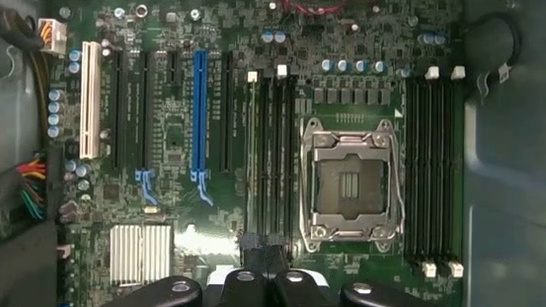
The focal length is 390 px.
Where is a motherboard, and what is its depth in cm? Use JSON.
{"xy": [215, 123], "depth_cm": 29.8}
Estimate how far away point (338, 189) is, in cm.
29.8
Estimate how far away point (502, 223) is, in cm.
26.3
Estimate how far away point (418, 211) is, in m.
0.30
